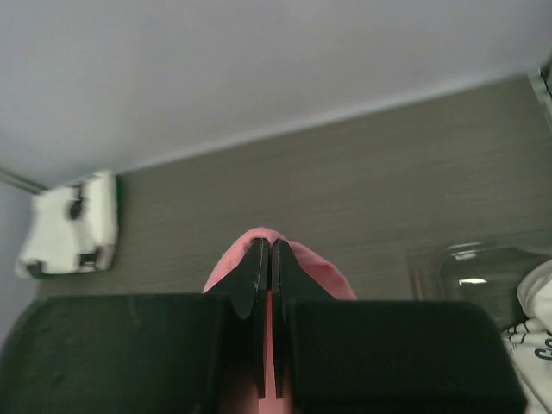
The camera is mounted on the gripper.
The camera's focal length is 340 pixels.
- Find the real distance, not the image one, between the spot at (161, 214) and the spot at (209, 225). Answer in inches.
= 5.1
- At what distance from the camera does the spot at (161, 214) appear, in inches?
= 29.8
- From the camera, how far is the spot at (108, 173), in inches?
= 30.6
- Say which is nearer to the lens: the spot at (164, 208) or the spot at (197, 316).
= spot at (197, 316)
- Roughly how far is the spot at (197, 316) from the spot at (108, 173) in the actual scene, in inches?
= 33.1
